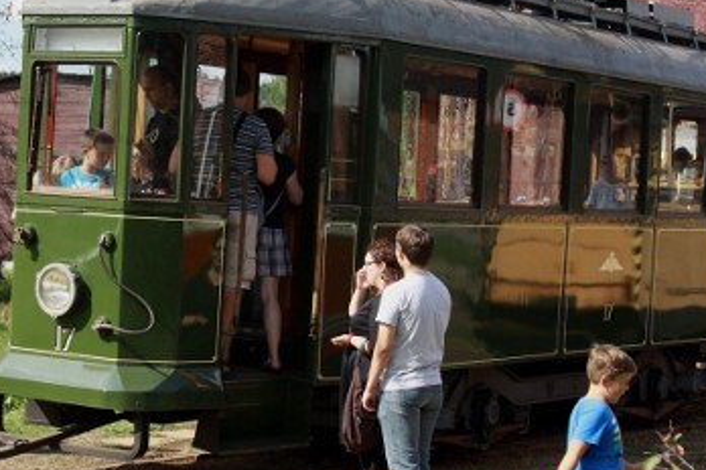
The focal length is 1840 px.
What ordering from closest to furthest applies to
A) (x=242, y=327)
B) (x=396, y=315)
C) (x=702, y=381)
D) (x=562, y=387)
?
(x=396, y=315) → (x=242, y=327) → (x=562, y=387) → (x=702, y=381)

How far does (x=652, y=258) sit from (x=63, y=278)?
234 inches

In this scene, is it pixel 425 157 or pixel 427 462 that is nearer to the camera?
pixel 427 462

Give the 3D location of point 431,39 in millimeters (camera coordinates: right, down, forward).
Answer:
(495, -1242, 11685)

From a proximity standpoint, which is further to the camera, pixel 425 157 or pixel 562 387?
pixel 562 387

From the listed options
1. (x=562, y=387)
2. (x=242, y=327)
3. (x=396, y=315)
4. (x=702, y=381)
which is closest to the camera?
(x=396, y=315)

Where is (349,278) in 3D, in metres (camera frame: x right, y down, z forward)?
(-0.02, 0.26, 11.05)

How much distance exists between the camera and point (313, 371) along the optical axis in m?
10.8

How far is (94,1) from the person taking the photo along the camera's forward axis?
10276mm

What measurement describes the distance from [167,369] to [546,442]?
4956mm

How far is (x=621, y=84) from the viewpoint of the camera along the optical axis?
14158 mm

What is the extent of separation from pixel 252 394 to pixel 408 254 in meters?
1.73

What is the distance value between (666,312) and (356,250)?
187 inches

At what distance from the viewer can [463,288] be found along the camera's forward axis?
477 inches

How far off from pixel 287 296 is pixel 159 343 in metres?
1.09

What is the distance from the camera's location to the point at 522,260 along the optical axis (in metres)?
12.8

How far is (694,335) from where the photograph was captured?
618 inches

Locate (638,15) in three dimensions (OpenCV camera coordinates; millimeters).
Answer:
(2355, -1823, 15343)

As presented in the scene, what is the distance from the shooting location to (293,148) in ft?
36.1

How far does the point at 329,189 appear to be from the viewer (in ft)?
35.8

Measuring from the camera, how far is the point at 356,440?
9805 mm

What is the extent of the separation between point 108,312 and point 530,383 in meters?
4.22

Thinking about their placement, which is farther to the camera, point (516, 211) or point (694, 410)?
point (694, 410)
